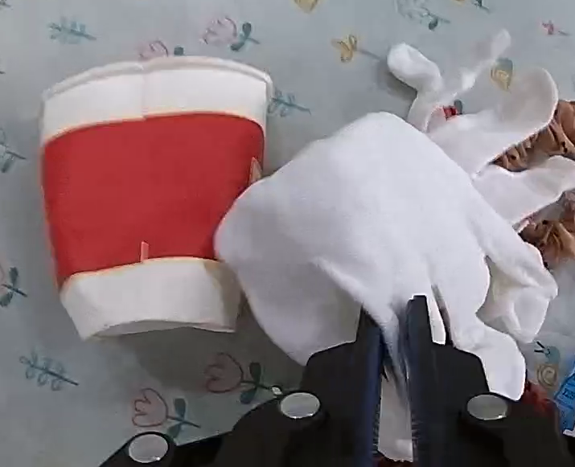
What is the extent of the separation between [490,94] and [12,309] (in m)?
0.221

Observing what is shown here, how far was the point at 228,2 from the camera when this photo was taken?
0.658 ft

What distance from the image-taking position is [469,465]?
6.8 cm

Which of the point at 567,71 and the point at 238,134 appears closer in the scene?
the point at 238,134

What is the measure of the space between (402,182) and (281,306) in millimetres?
48

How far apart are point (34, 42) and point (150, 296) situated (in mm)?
136

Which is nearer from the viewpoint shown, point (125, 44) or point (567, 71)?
point (125, 44)

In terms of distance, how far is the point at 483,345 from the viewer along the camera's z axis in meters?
0.140

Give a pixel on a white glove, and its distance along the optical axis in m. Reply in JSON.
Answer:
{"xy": [385, 214], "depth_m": 0.127}

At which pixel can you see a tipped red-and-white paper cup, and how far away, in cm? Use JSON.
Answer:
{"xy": [148, 206], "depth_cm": 14.2}

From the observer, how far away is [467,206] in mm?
147

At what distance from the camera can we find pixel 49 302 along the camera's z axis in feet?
0.554

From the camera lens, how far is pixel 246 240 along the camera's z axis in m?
0.131

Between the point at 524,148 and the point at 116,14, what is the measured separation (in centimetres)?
18.5

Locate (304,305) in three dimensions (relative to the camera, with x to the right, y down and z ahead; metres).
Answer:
(0.004, 0.019, 0.130)

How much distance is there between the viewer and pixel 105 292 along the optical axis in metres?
0.131

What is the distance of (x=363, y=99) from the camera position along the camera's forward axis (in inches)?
7.77

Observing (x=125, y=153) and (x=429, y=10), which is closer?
(x=125, y=153)

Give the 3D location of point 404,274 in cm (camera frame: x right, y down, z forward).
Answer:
(2.9, 1.1, 12.3)
